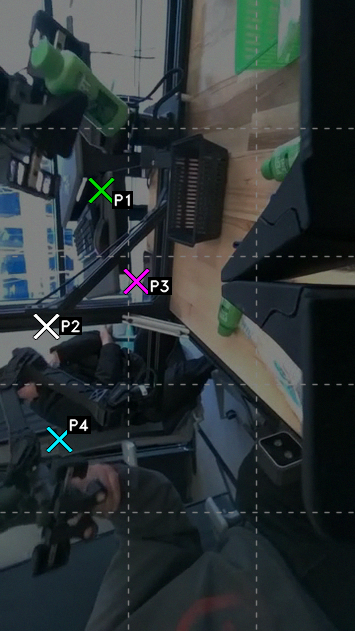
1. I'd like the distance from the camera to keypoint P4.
About 161.8 centimeters.
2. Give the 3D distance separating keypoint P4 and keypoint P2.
About 123.2 centimeters.
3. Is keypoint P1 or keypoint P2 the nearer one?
Keypoint P2.
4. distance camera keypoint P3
About 85.7 centimeters.
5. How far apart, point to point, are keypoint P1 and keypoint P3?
About 31.6 centimeters.
